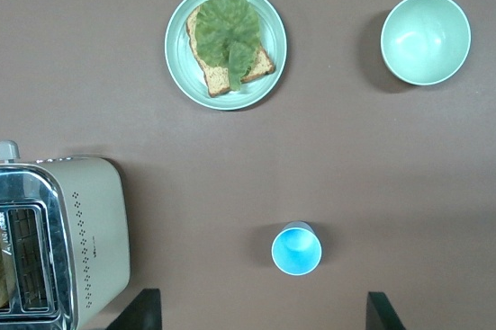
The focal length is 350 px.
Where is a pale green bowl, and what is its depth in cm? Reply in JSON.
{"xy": [426, 40], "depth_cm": 56.0}
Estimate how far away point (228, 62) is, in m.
0.555
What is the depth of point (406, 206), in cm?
60.9
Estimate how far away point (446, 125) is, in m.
0.590
